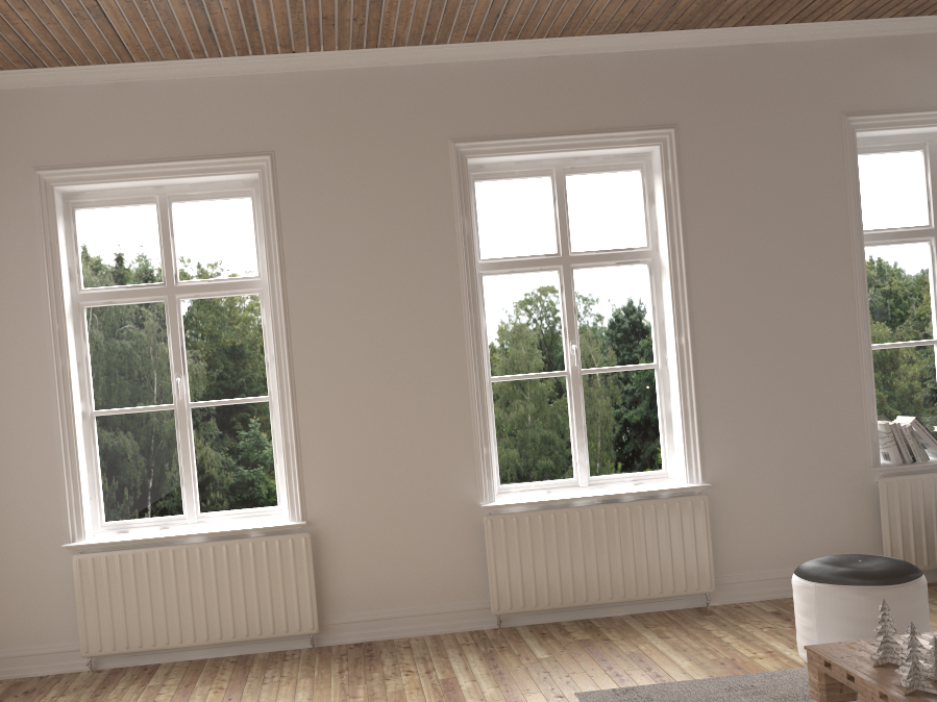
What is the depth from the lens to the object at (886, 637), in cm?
304.1
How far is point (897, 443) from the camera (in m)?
5.105
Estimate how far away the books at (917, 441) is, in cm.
516.9
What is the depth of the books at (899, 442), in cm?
516.5
